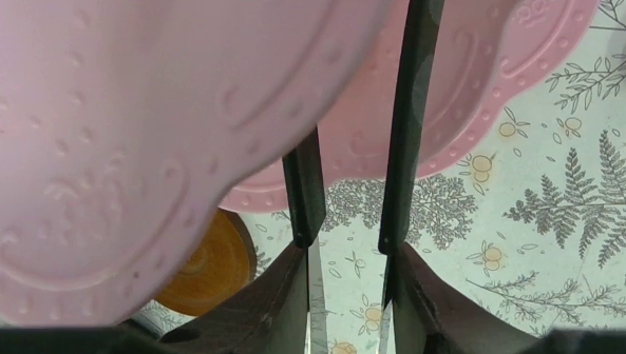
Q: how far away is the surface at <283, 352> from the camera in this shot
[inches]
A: About 3.1 inches
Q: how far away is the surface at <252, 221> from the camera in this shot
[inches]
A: About 12.6 inches
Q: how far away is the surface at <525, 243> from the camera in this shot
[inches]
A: About 10.4 inches
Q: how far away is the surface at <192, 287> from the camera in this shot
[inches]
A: About 13.8 inches
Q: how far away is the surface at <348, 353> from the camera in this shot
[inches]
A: About 13.3 inches
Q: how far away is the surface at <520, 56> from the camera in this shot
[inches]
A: About 8.6 inches
